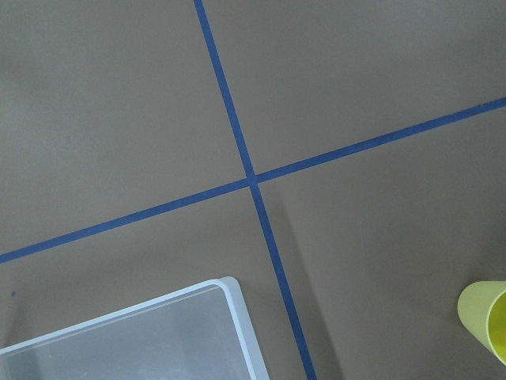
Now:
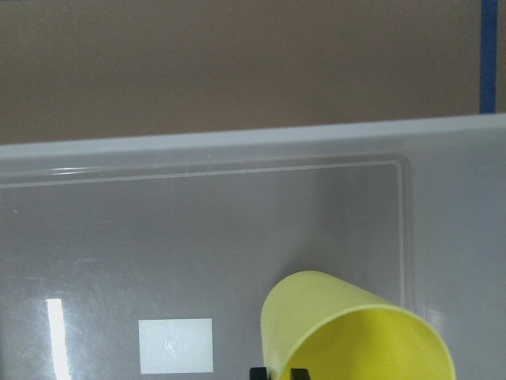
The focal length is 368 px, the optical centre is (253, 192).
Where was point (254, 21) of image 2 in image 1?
[142, 233]
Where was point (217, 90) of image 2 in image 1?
[132, 271]
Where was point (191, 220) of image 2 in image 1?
[133, 341]
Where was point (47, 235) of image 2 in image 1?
[65, 366]
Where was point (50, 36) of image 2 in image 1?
[51, 266]
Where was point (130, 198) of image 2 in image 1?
[101, 336]
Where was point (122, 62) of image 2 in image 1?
[85, 269]
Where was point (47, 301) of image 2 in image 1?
out of view
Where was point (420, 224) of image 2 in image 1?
[251, 314]
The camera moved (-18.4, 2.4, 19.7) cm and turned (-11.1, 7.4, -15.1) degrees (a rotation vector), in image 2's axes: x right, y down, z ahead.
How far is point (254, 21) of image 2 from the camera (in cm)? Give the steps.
Same point in image 1: (142, 233)
Lens distortion: small
Without the rotation = (142, 233) rotated by (11.1, -7.4, 15.1) degrees = (90, 124)
Shift in x = 90 - 254 = -164 px
Pixels from centre = 90 - 253 = -163 px
Depth = (focal length · move right - pixels from centre · move ahead) / shift = (368 · (-18.4) - (-163) · 19.7) / (-164) = (-6771.2 - (-3211.1)) / (-164) = -3560.1 / (-164) = 21.7 cm
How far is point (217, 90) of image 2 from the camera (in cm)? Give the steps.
Same point in image 1: (132, 271)
Lens distortion: small
Without the rotation = (132, 271) rotated by (11.1, -7.4, 15.1) degrees = (71, 160)
Shift in x = 71 - 217 = -146 px
Pixels from centre = 71 - 253 = -182 px
Depth = (focal length · move right - pixels from centre · move ahead) / shift = (368 · (-18.4) - (-182) · 19.7) / (-146) = (-6771.2 - (-3585.4)) / (-146) = -3185.8 / (-146) = 21.8 cm
